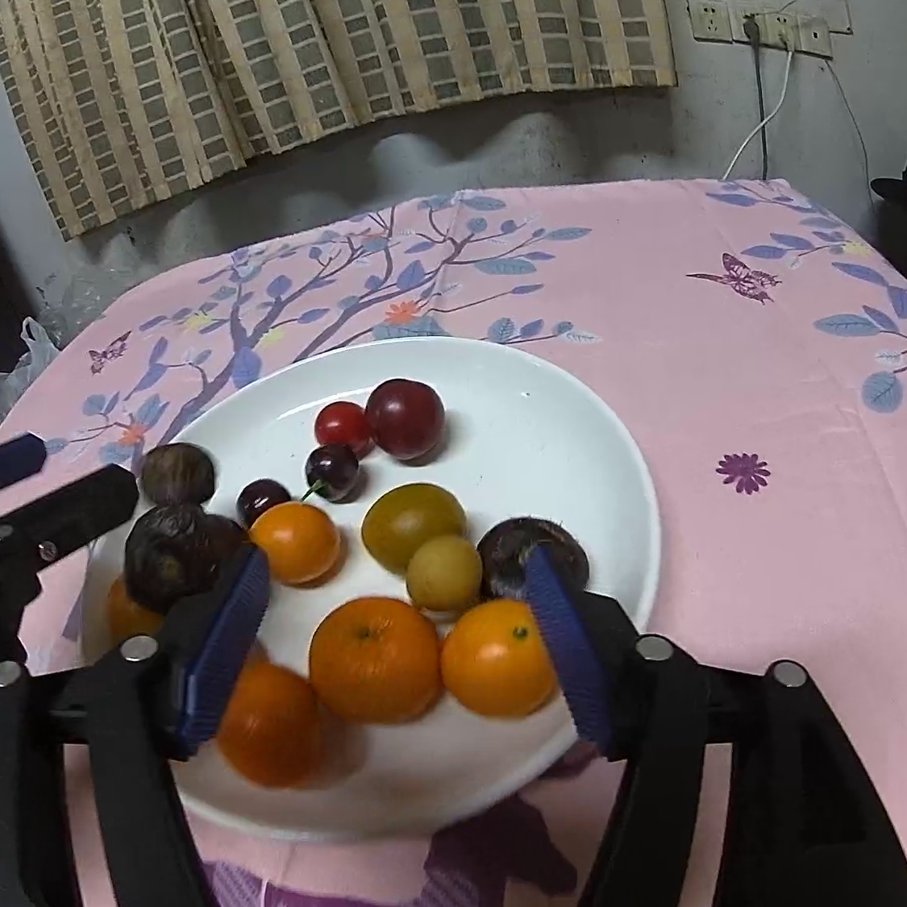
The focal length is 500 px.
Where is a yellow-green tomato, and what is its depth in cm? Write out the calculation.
Pixel: (413, 525)
Opposite edges: (368, 552), (453, 494)
Size in the image = √((453 - 368)² + (552 - 494)²) = 103 px
Real size ≈ 3.9 cm
Depth = focal length · real size / size in the image = 500 · 3.9 / 103 = 18.9 cm
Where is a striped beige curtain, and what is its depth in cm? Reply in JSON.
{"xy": [317, 13], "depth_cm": 63.7}
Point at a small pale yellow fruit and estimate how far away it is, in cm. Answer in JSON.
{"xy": [443, 573], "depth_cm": 15.5}
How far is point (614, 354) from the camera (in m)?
0.272
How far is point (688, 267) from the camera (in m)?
0.323
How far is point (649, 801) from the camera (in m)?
0.043
